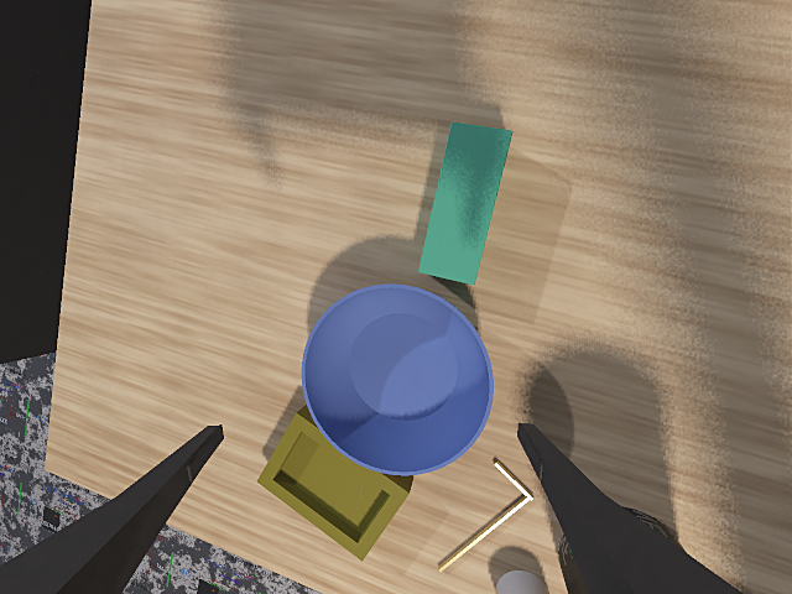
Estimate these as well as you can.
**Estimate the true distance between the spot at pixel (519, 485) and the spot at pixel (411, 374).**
3.6 in

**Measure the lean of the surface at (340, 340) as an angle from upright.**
46 degrees

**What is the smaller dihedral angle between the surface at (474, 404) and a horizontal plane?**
57 degrees

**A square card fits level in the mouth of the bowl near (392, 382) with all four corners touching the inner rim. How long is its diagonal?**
4.1 in

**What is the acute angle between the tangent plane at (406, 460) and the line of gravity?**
20 degrees

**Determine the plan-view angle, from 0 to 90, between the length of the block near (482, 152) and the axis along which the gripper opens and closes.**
77 degrees

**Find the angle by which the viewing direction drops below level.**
77 degrees

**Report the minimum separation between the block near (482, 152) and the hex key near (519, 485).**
4.3 in

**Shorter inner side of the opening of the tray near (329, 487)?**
1.6 in

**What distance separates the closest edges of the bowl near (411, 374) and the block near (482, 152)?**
0.3 in

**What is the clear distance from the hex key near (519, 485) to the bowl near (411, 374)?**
1.4 in

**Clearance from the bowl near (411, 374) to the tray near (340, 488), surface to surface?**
0.4 in

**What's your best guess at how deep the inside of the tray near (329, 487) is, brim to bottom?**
0.3 in

